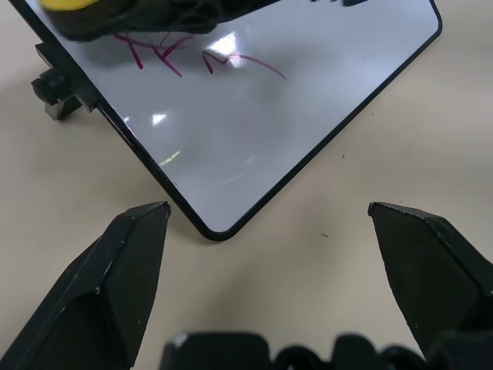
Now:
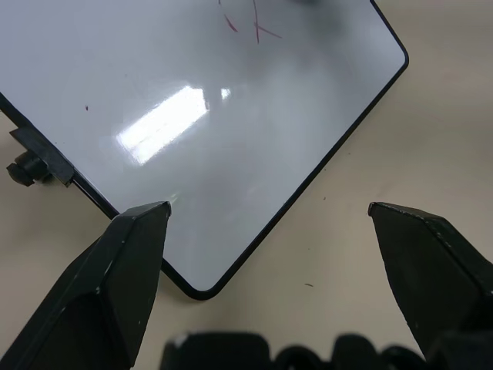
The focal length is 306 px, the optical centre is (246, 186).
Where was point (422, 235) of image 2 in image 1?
on the gripper
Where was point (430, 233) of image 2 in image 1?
on the gripper
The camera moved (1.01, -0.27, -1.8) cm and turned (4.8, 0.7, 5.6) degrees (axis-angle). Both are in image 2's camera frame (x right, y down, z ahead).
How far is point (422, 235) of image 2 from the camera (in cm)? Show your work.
Same point in image 1: it moves with the camera, so can't triangulate
Depth ≈ 7.5 cm
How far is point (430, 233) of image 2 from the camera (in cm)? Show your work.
Same point in image 1: it moves with the camera, so can't triangulate
Depth ≈ 7.2 cm
